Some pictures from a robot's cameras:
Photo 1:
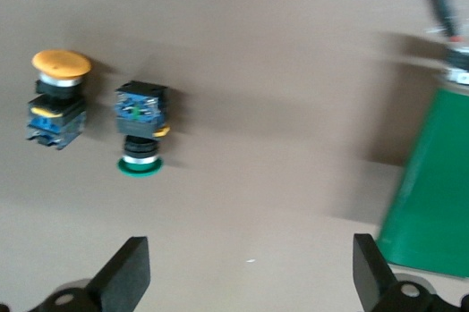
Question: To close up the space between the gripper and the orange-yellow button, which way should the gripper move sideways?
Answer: left

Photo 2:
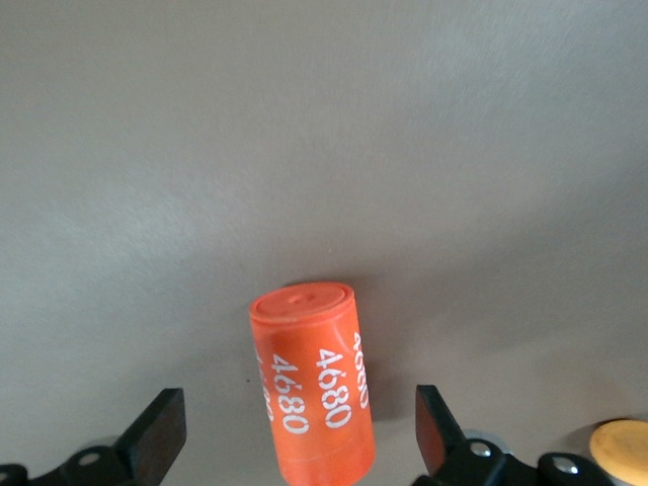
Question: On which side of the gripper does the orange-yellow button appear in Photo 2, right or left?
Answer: right

